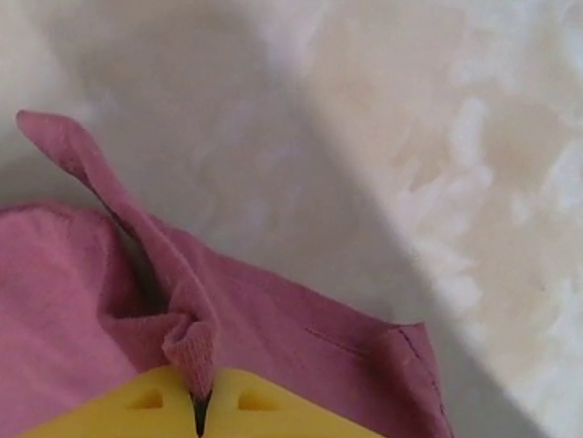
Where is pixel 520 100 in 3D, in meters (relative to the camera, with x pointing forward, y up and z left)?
(0.245, 0.044, -0.084)

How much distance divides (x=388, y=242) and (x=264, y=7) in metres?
0.09

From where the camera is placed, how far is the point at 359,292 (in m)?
0.23

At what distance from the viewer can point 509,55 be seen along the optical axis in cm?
23.8

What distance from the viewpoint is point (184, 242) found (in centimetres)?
19.4

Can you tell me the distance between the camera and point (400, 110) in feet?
0.73

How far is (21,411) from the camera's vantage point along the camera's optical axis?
180 mm

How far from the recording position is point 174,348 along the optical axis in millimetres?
90

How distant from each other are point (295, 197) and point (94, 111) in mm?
72

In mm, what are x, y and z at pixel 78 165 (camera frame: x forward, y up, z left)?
(167, 15, 58)

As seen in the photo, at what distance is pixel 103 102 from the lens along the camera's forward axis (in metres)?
0.18

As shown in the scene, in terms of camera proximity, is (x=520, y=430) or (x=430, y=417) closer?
(x=430, y=417)

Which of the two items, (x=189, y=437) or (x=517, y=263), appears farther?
(x=517, y=263)

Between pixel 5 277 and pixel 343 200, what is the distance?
113 millimetres

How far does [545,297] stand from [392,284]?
0.07 m

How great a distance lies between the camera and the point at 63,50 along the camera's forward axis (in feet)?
0.56

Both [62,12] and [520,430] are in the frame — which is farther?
[520,430]
